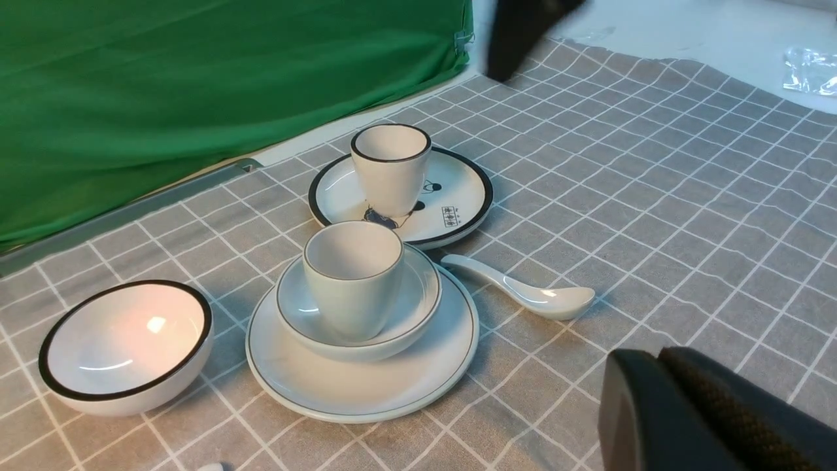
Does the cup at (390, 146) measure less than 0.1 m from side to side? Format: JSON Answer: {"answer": true}
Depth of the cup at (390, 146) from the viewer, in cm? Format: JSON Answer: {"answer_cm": 58.3}
